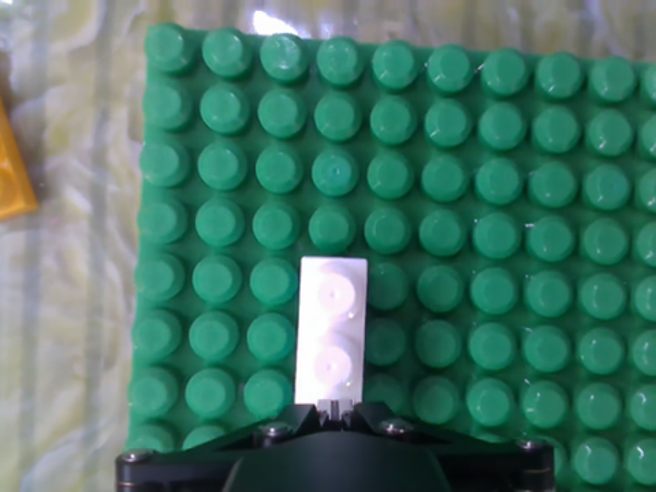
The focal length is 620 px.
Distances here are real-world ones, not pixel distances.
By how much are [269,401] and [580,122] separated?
240 millimetres

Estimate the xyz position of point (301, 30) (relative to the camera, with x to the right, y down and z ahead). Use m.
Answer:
(-0.017, -0.142, 0.407)

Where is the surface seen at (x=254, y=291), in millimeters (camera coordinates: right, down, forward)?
(-41, 26, 347)

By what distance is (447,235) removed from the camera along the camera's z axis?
346mm

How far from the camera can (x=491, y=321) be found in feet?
1.160

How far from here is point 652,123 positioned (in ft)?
1.162

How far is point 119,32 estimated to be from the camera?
402 mm

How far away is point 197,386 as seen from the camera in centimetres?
34.3

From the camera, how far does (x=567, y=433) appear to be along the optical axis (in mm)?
355

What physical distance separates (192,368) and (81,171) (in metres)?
0.151

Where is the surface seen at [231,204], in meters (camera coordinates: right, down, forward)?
(-0.054, -0.023, 0.346)

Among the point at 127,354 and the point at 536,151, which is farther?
the point at 127,354

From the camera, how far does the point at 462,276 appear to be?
354 millimetres

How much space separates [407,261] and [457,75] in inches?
4.29

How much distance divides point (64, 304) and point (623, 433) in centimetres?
34.9

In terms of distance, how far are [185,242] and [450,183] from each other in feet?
0.502

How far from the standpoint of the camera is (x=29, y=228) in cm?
39.9

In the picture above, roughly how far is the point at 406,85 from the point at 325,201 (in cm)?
8.0

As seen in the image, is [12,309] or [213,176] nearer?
[213,176]

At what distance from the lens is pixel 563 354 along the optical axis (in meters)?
0.349
